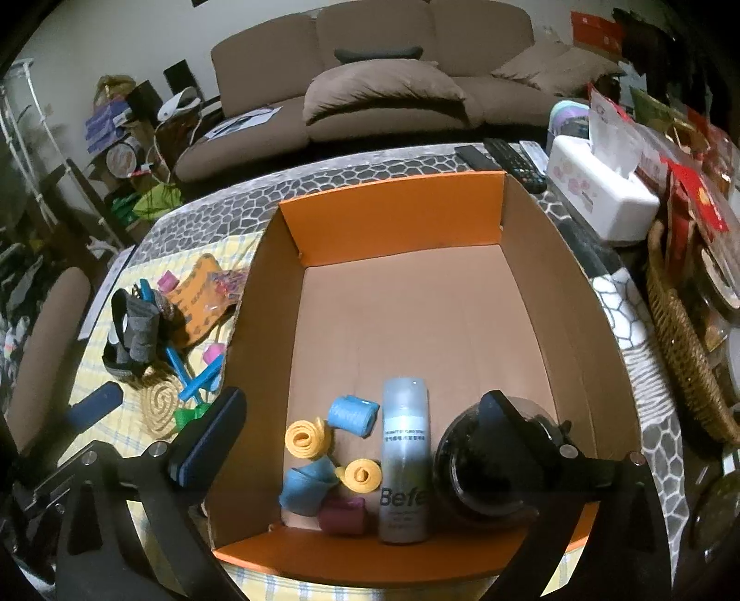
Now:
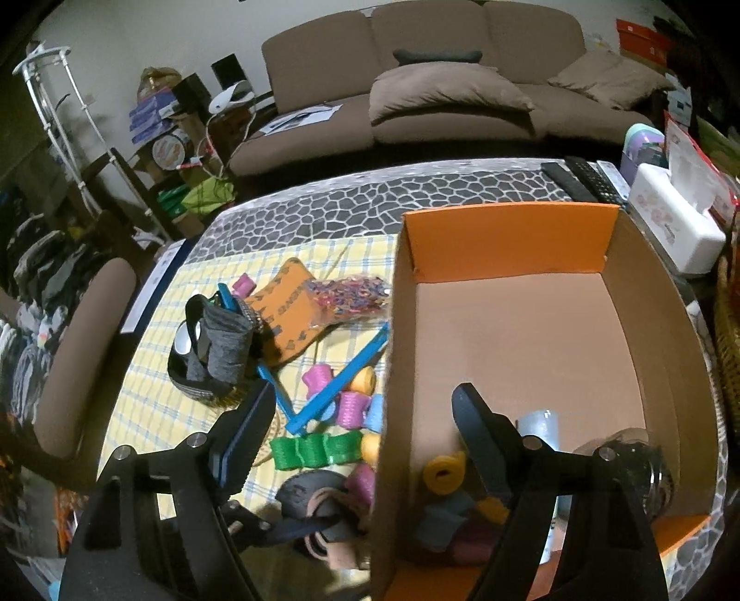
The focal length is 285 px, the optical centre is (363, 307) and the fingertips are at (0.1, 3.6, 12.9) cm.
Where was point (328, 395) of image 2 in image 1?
[214, 368]
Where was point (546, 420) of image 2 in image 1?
[412, 388]
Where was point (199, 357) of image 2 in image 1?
[124, 344]
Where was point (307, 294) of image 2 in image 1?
[211, 284]
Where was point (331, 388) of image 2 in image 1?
[217, 361]
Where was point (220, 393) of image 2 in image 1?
[137, 372]
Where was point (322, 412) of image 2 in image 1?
[209, 383]
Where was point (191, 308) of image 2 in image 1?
[117, 301]
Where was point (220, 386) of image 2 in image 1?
[136, 365]
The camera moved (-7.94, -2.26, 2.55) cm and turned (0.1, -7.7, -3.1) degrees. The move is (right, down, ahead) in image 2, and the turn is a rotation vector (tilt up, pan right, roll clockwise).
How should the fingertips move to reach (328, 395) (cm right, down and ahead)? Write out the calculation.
Same point in image 1: (214, 368)
Lens distortion: too large to triangulate
Depth by eye ~ 22.6 cm
Right of the camera ~ -2.8 cm
Down from the camera ~ 7.3 cm
From the fingertips = (right, down, depth) - fingertips = (-2.8, 7.3, 22.6) - (0.1, 3.6, 12.9) = (-2.9, 3.7, 9.7) cm
Between the fingers? no
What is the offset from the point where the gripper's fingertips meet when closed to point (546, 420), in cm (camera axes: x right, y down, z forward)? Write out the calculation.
Same point in image 1: (412, 388)
Lens distortion: too large to triangulate
Depth by eye ~ 16.6 cm
Right of the camera ~ 13.5 cm
Down from the camera ~ 8.2 cm
From the fingertips = (right, down, depth) - fingertips = (13.5, 8.2, 16.6) - (0.1, 3.6, 12.9) = (13.4, 4.6, 3.7) cm
Between the fingers? no
